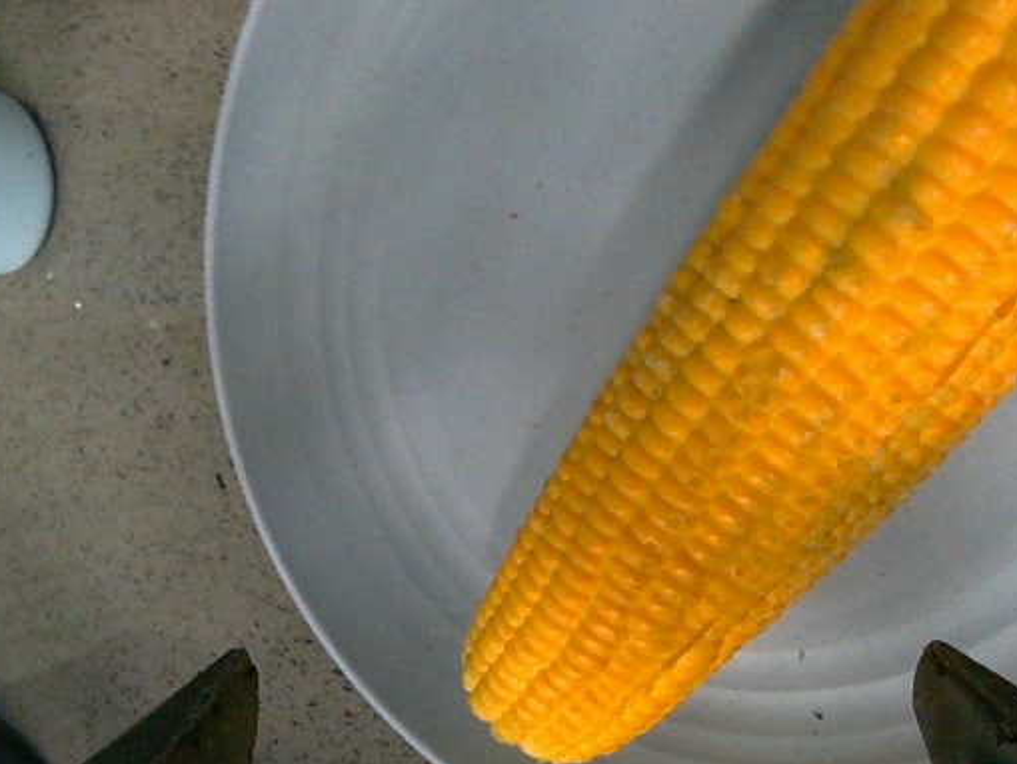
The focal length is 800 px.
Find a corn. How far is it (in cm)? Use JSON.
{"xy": [950, 195], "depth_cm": 9.5}
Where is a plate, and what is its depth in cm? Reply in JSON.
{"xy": [462, 191], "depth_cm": 17.4}
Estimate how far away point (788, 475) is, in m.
0.110
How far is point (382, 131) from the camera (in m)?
0.177
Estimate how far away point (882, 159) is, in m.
0.098
